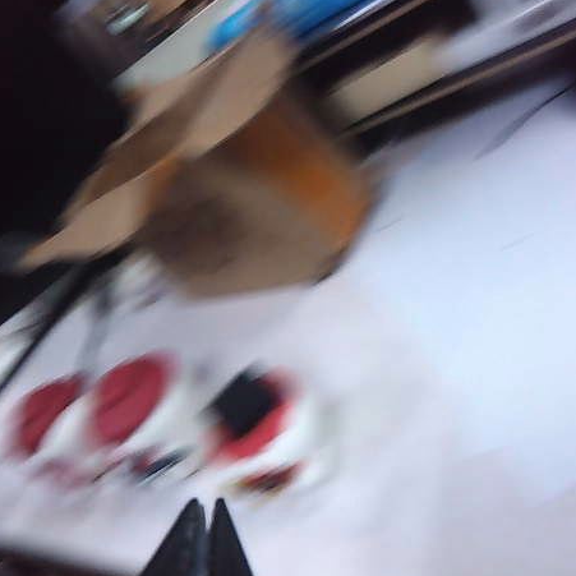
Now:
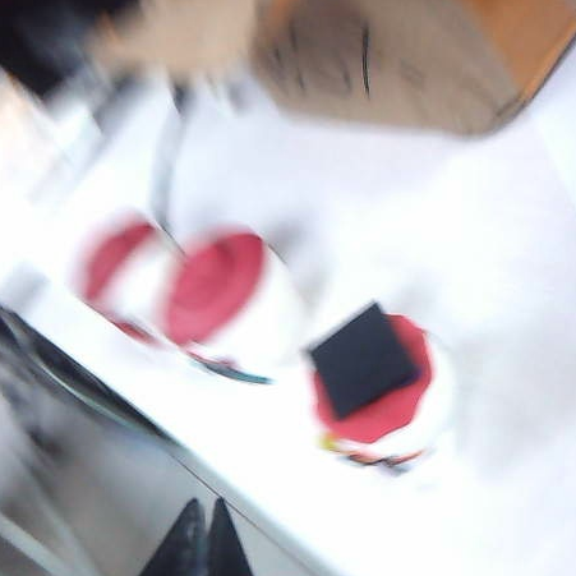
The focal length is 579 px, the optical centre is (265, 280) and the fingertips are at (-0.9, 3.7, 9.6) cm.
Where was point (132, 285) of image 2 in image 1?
[64, 428]
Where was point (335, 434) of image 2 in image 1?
[237, 459]
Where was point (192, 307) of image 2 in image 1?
[116, 402]
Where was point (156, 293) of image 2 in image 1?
[85, 419]
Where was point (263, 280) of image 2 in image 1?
[172, 378]
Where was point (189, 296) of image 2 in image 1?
[113, 399]
